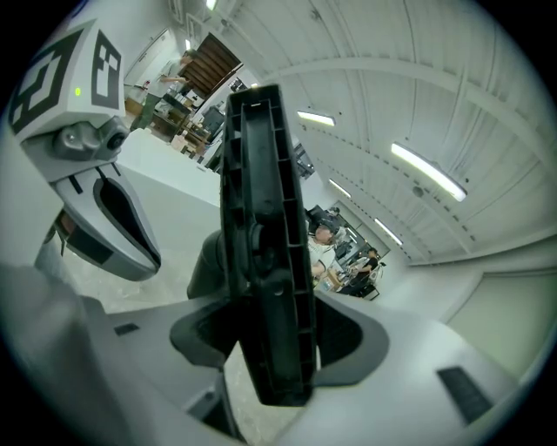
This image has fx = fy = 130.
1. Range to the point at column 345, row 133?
248.2 cm
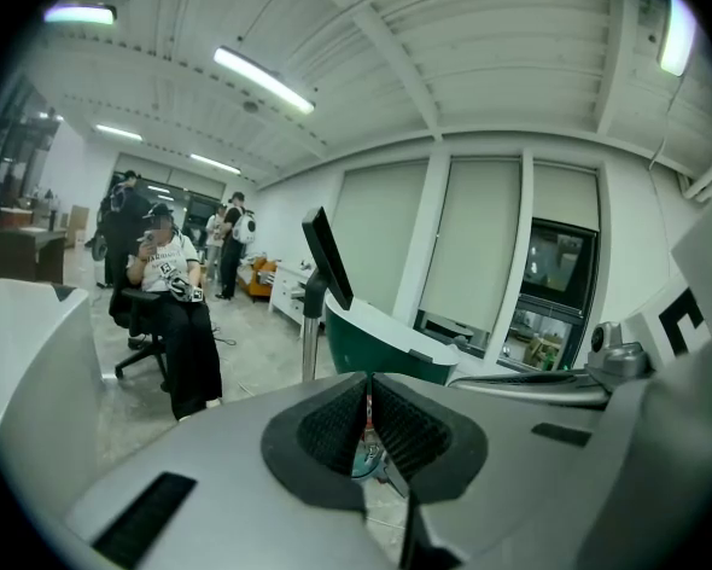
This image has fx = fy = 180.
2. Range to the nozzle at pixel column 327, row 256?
30.2 cm
